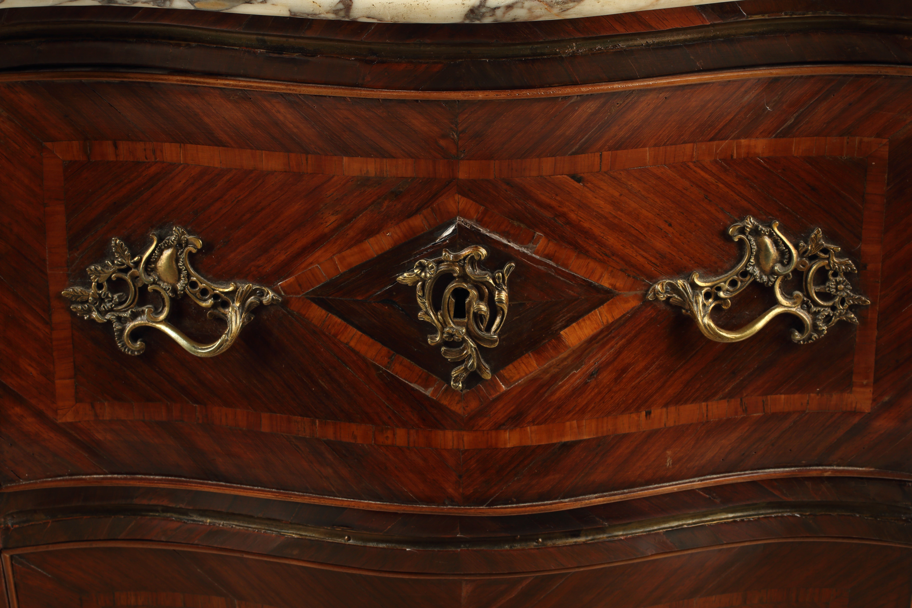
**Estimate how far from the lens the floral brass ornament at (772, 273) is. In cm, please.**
55.7 cm

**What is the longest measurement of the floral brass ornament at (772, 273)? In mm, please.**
130 mm

